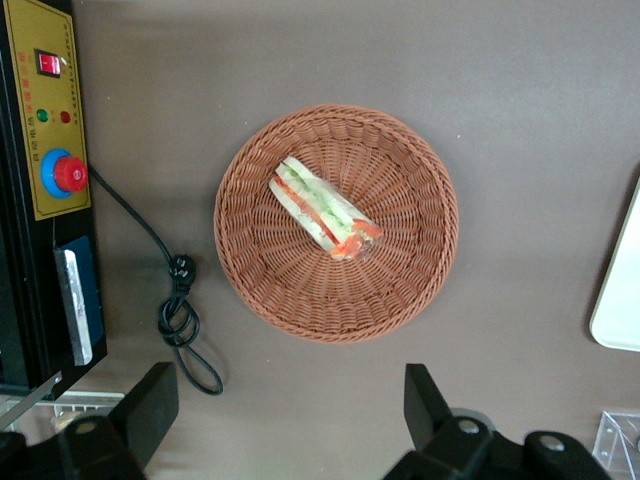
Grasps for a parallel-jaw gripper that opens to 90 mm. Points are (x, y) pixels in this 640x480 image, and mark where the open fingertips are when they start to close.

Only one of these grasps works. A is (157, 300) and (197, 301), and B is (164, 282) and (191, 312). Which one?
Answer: A

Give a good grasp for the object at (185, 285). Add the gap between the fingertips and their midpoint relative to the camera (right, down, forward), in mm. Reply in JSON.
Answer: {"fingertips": [[159, 295], [197, 299]], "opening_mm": 58, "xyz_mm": [-209, 76, 561]}

